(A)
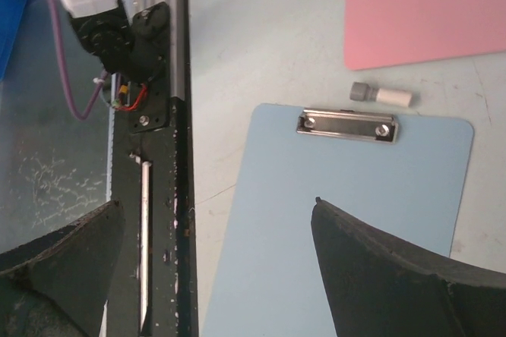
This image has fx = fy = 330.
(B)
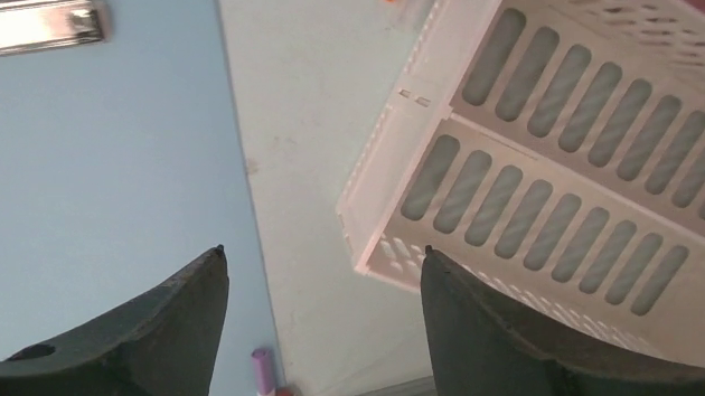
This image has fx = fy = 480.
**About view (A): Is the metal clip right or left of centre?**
Right

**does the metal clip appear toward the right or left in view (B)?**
Left

